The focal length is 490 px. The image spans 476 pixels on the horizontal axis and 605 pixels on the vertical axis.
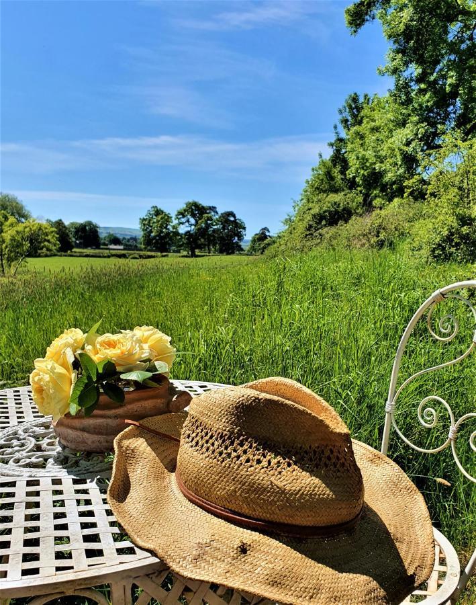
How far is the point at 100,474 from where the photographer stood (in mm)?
1331

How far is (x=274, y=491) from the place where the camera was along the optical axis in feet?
3.13

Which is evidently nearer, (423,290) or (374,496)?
(374,496)

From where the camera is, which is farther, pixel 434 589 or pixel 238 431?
pixel 434 589

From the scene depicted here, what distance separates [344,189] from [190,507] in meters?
23.8

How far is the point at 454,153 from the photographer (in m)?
6.36

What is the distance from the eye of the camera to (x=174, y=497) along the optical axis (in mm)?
1080

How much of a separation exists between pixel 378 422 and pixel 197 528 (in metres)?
1.72

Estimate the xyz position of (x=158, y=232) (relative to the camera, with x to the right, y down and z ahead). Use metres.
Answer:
(-9.13, -8.00, 56.00)

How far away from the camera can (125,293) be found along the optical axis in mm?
6141

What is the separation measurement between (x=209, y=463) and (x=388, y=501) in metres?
0.47

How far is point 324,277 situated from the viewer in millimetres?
5277

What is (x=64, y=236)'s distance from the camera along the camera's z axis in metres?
44.0

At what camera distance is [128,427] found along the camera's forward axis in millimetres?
1290

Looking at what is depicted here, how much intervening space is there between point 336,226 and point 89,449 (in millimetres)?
12106

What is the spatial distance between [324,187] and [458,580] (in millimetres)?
25193

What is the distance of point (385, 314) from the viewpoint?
11.8ft

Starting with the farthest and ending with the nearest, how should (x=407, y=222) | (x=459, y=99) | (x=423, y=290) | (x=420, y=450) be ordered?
(x=459, y=99), (x=407, y=222), (x=423, y=290), (x=420, y=450)

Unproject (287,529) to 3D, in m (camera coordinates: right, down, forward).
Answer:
(0.10, 0.45, 0.96)

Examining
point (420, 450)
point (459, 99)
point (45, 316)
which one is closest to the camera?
point (420, 450)

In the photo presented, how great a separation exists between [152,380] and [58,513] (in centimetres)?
43

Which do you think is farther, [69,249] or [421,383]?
[69,249]

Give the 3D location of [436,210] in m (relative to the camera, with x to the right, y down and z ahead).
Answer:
(2.67, -1.25, 6.56)
